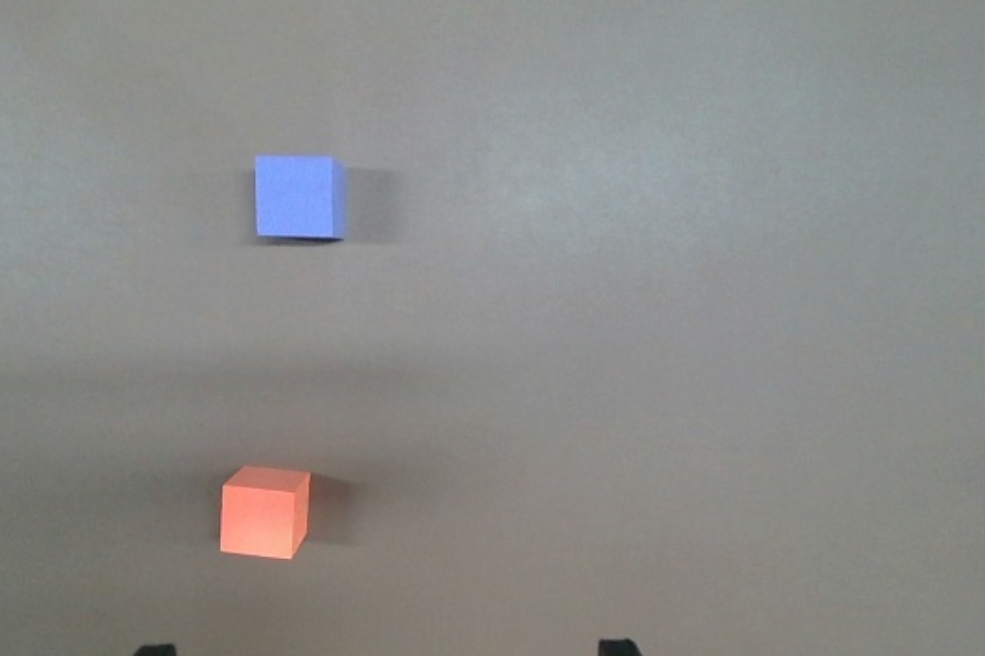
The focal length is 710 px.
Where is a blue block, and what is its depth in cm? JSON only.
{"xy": [298, 188], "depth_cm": 54.6}
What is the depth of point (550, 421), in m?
0.632
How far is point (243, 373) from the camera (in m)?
0.635
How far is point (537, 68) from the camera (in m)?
0.576
